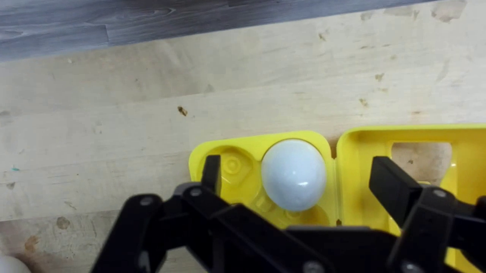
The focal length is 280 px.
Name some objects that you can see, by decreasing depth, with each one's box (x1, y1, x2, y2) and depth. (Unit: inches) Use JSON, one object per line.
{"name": "yellow egg carton", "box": [189, 124, 486, 272], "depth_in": 8.3}
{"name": "white egg", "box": [261, 139, 326, 211], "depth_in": 7.0}

